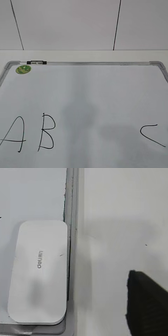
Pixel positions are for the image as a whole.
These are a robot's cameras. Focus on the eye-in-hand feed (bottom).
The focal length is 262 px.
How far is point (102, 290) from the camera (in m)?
0.299
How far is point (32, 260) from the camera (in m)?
0.284
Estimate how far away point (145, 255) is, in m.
0.326
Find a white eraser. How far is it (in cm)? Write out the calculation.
Position in the image: (38, 270)
Opposite edges: (12, 271), (67, 273)
Size in the image = √((67 - 12)² + (273 - 271)²) = 55 px
True size ≈ 5.8 cm
Depth = focal length · true size / size in the image = 262 · 5.8 / 55 = 27.6 cm
